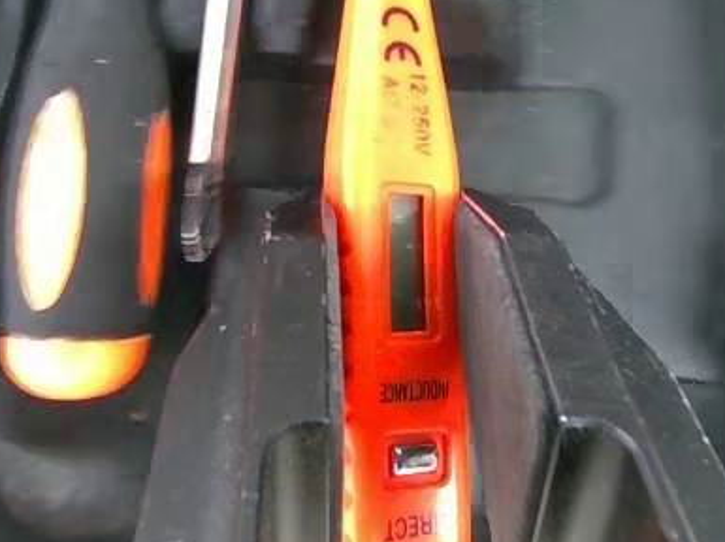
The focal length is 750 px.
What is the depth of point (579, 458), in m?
0.061
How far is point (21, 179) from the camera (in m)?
0.111
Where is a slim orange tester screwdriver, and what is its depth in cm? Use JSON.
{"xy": [385, 268], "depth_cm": 9.0}
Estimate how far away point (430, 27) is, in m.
0.103
